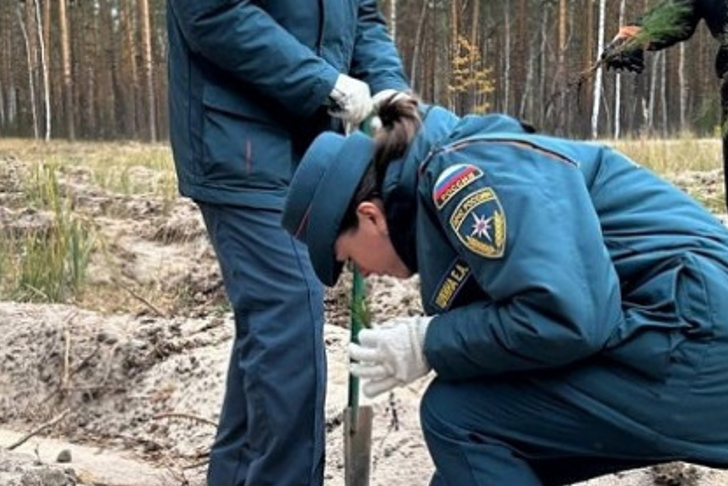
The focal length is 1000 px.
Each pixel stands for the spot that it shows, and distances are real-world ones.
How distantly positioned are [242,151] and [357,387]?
65 centimetres

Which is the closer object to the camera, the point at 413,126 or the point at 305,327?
the point at 413,126

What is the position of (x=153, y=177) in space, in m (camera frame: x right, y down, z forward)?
(-2.22, -0.70, 10.58)

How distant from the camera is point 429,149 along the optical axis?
6.07ft

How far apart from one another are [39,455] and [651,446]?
7.50 feet

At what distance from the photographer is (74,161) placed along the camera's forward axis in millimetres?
14288

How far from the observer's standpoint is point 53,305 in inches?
191

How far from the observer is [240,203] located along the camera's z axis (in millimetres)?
2437

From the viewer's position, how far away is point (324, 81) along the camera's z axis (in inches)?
94.1

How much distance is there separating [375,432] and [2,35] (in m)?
43.5

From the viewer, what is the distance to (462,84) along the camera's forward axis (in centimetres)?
3048

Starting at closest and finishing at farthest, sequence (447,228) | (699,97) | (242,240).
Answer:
(447,228) → (242,240) → (699,97)

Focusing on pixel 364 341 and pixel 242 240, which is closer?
pixel 364 341

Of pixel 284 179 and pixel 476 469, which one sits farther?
pixel 284 179

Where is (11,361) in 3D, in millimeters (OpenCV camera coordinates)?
(-1509, 503, 4345)

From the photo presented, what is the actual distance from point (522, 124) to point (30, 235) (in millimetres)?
4301

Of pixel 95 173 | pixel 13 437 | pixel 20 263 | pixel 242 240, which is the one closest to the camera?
pixel 242 240

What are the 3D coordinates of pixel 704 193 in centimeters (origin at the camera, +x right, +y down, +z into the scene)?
(237, -35, 688)

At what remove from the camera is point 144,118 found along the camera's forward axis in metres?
29.9

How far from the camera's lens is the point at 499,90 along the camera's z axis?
34.4m

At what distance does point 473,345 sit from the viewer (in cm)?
179

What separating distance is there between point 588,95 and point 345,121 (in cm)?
2422

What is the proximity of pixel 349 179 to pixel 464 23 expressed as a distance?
108 feet
